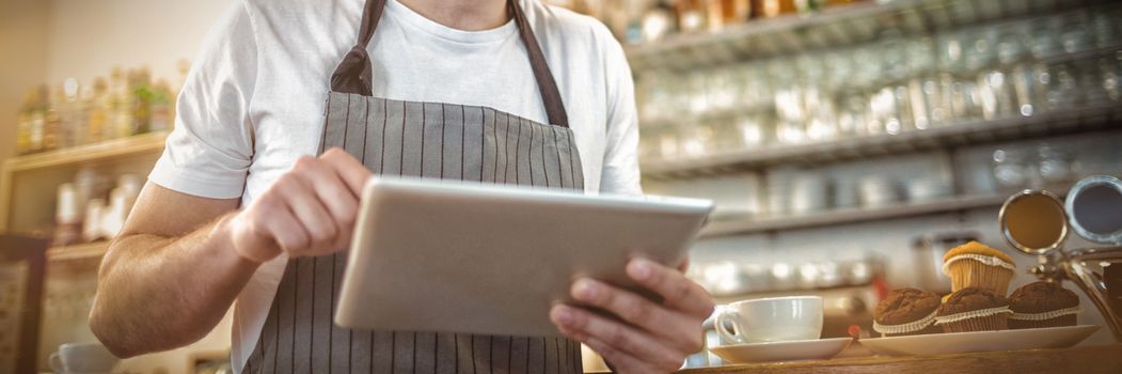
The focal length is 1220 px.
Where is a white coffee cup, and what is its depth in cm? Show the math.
Position in the image: (771, 321)
Edges: (713, 326), (821, 315)
Apparent span = sqrt((821 - 713)^2 + (326 - 315)^2) = 109 px
Actual span: about 11.4 cm
Distance from the camera = focal length * actual span / apparent span = 1220 * 11.4 / 109 = 127.6 cm
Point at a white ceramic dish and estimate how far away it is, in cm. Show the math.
Position in the image: (980, 340)
Edges: (863, 345), (1096, 329)
Apparent span = sqrt((1096 - 863)^2 + (345 - 329)^2) = 234 px
Actual span: about 22.1 cm
Distance from the camera = focal length * actual span / apparent span = 1220 * 22.1 / 234 = 115.2 cm
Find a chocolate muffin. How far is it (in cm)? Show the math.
Position in the image: (973, 311)
Edges: (936, 313), (1011, 310)
Apparent span = sqrt((1011 - 936)^2 + (313 - 310)^2) = 75 px
Actual span: about 7.4 cm
Distance from the camera = focal length * actual span / apparent span = 1220 * 7.4 / 75 = 120.4 cm
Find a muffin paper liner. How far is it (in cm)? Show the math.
Position in the image: (972, 314)
Edges: (935, 322), (1011, 310)
Apparent span = sqrt((1011 - 935)^2 + (322 - 310)^2) = 77 px
Actual span: about 7.6 cm
Distance from the camera = focal length * actual span / apparent span = 1220 * 7.6 / 77 = 120.4 cm
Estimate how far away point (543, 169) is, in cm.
136.9
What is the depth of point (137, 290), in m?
1.21
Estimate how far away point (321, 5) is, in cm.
141.9
